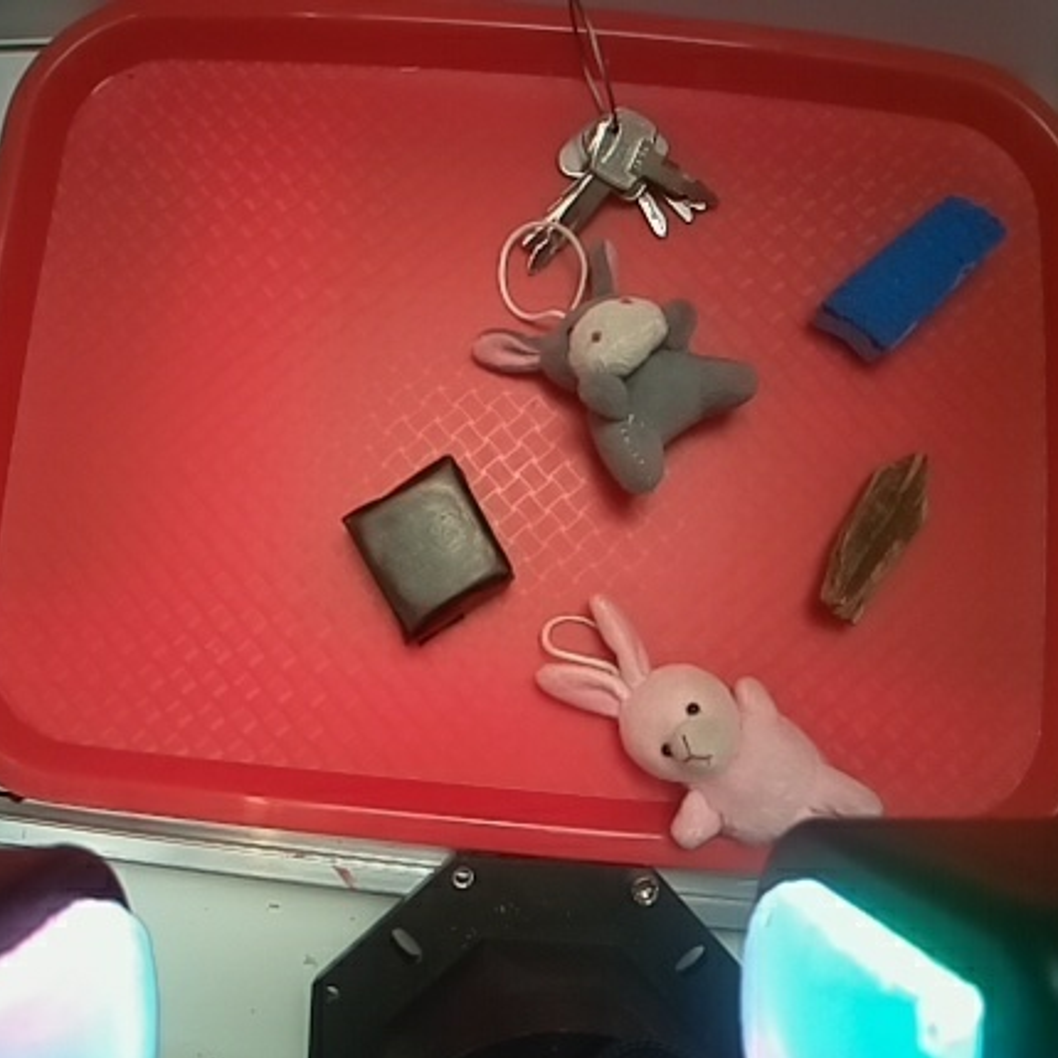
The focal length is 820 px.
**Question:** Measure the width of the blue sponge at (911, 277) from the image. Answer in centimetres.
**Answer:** 2.9 cm

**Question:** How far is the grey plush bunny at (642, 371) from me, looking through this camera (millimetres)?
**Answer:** Its depth is about 261 mm.

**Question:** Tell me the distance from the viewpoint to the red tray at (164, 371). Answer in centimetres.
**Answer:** That's 30.0 cm.

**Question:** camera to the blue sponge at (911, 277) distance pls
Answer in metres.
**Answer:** The depth is 0.277 m.

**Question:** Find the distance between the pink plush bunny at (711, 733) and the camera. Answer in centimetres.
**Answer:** Roughly 25.1 cm from the viewpoint.

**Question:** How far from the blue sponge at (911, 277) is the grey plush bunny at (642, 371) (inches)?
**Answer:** About 4.4 in.

